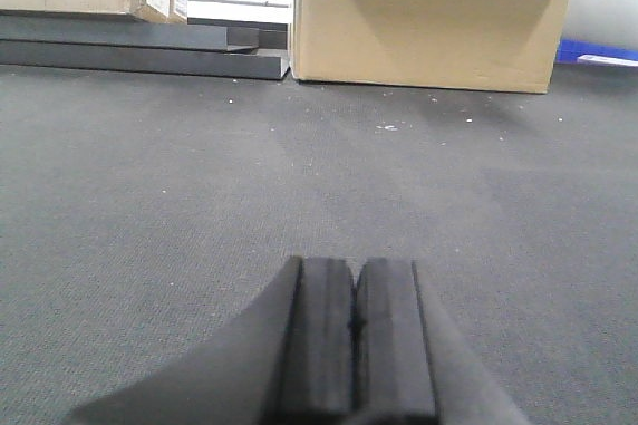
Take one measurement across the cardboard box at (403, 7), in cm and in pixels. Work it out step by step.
True size ≈ 44.9 cm
Edge pixels: (294, 2), (564, 16)
Apparent size = √((564 − 294)² + (16 − 2)²) = 270 px
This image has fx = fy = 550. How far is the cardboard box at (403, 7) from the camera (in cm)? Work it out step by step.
Depth = focal length × true size / apparent size = 550 × 44.9 / 270 = 91.5 cm
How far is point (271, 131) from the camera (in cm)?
68.1
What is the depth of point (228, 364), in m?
0.077
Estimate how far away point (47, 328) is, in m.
0.307
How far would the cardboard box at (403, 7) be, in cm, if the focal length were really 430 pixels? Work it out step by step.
Depth = focal length × true size / apparent size = 430 × 44.9 / 270 = 71.5 cm
